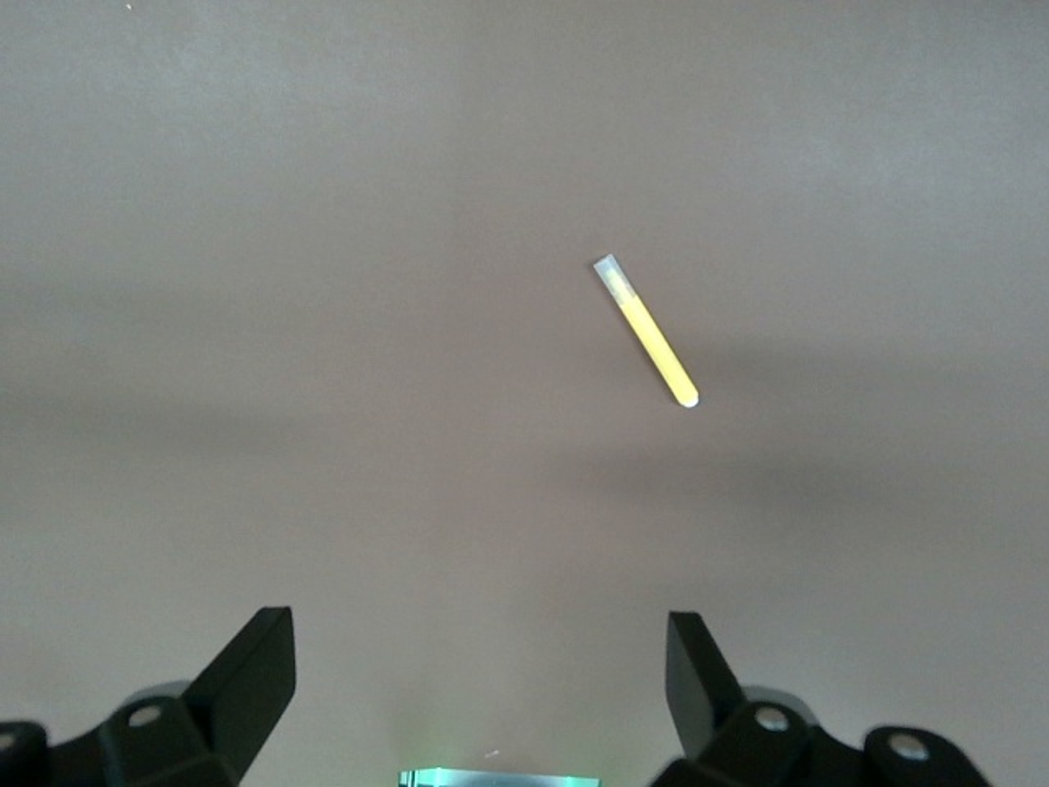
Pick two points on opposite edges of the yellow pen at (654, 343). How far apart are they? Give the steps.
Physical span ≈ 13.4 cm
Edge pixels: (601, 258), (693, 405)
Apparent span = √((693 − 601)² + (405 − 258)²) = 173 px
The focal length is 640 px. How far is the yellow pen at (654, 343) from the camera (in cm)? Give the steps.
Depth = focal length × physical span / apparent span = 640 × 13.4 / 173 = 49.6 cm
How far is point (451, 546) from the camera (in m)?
0.53
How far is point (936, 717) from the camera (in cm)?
59.9
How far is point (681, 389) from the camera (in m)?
0.48
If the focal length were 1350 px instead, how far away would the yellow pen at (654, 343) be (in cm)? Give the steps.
Depth = focal length × physical span / apparent span = 1350 × 13.4 / 173 = 104.6 cm
